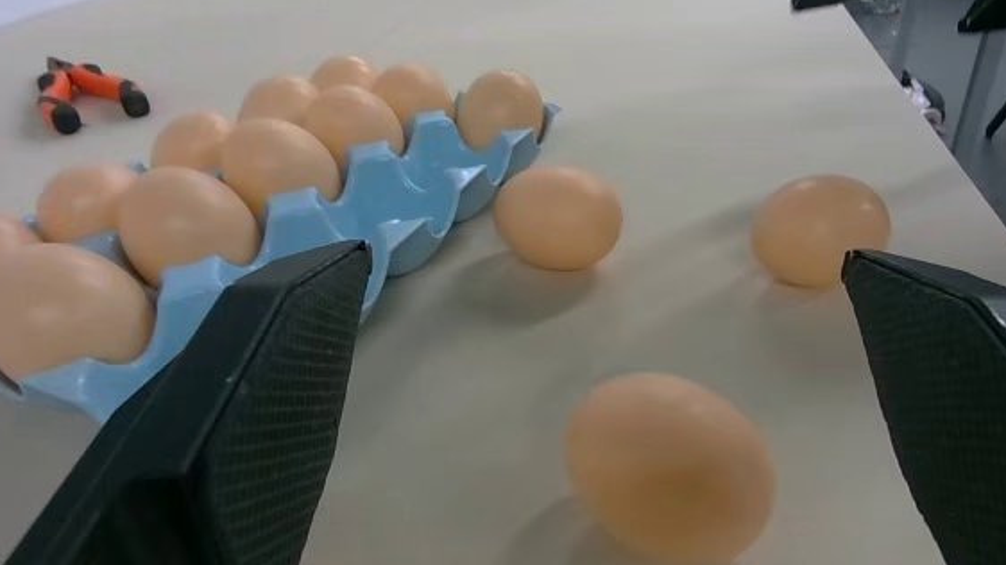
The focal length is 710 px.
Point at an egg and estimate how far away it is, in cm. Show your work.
Position in the image: (668, 463)
Endpoints: (593, 390), (749, 546)
Size in the image = √((749 − 593)² + (546 − 390)²) = 221 px
True size ≈ 4.8 cm
Distance = focal length × true size ÷ size in the image = 710 × 4.8 ÷ 221 = 15.4 cm
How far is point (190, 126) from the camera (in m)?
0.275
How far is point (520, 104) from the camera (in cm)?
33.6
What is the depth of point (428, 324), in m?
0.251
